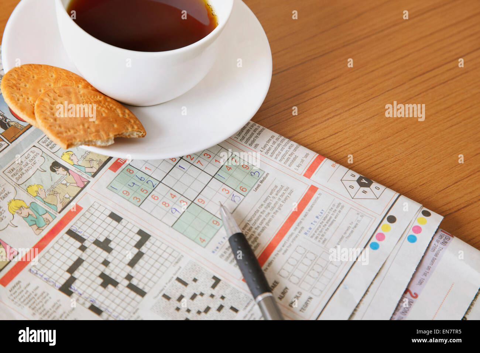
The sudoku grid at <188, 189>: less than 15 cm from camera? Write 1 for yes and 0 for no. 0
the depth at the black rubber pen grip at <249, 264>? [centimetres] 27.7 cm
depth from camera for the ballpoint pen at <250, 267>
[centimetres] 27.7 cm
